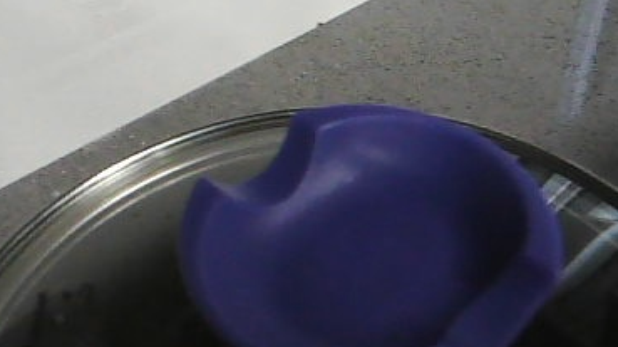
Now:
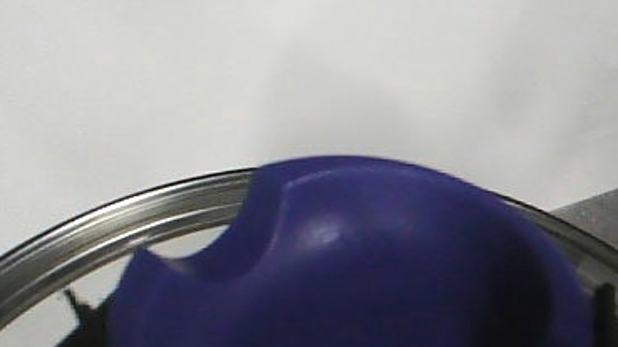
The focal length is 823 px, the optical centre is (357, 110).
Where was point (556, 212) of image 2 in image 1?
[93, 142]
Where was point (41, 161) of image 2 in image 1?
out of view
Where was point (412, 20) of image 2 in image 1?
out of view
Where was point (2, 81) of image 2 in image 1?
out of view
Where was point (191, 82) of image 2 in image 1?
out of view
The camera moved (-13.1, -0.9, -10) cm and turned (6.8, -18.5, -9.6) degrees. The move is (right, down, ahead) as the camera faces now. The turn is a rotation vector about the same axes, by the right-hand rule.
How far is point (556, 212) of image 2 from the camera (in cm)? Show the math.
Same point in image 1: (93, 142)
Lens distortion: small
With the camera's turn undone = (93, 142) rotated by (-6.8, 18.5, 9.6) degrees = (356, 216)
Disparity in x = 356 - 556 = -200 px
Pixels from centre = 356 - 357 = -1 px
Depth = (focal length * move right - pixels from centre * move ahead) / disparity = (823 * (-13.1) - (-1) * (-10)) / (-200) = (-10781.3 - 10) / (-200) = -10791.3 / (-200) = 54.0 cm
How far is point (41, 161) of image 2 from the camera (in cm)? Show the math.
Same point in image 1: out of view, so can't triangulate
Depth: about 36.5 cm
